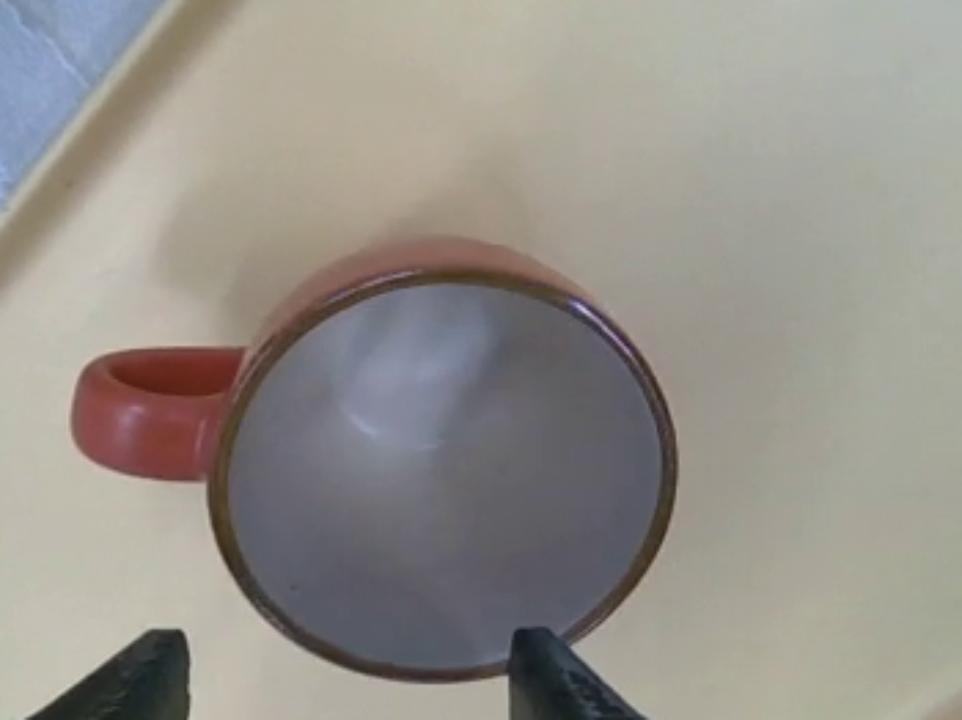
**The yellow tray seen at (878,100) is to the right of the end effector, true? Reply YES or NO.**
YES

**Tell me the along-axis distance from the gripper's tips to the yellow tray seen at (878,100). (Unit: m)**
0.086

